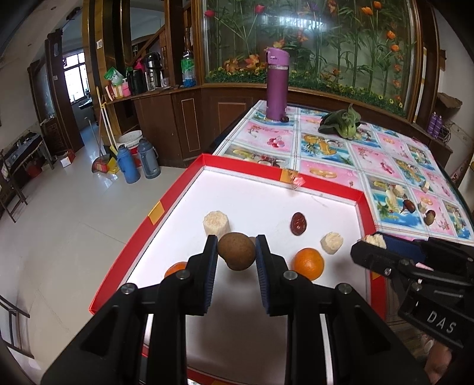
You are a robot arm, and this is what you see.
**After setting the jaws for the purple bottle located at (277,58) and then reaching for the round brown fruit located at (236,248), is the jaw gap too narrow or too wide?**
Too wide.

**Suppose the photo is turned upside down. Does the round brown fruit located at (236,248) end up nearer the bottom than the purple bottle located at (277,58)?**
No.

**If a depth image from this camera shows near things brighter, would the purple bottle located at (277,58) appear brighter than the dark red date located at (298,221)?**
No.

